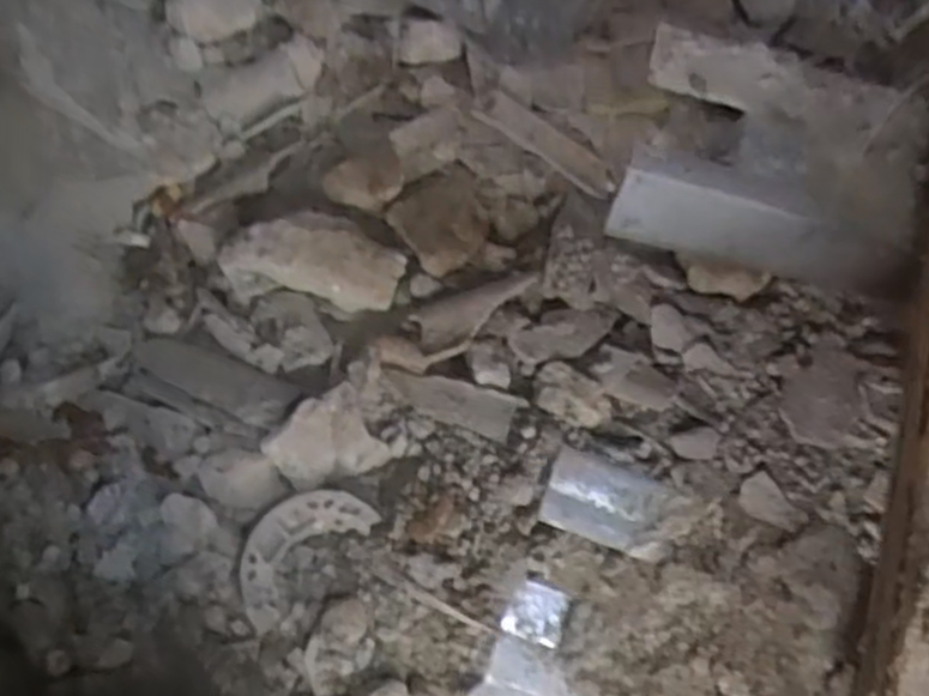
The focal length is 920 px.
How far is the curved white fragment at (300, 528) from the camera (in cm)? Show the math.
Opposite edges: (248, 620), (366, 503)
Actual size ≈ 10.3 cm
Size in pixels = √((366 − 248)² + (620 − 503)²) = 166 px
Distance from the camera = focal length × actual size ÷ size in pixels = 920 × 10.3 ÷ 166 = 57.1 cm
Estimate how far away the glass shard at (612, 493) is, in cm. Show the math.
Opposite edges: (547, 481), (659, 524)
Actual size ≈ 3.6 cm
Size in pixels = √((659 − 547)² + (524 − 481)²) = 120 px
Distance from the camera = focal length × actual size ÷ size in pixels = 920 × 3.6 ÷ 120 = 27.6 cm
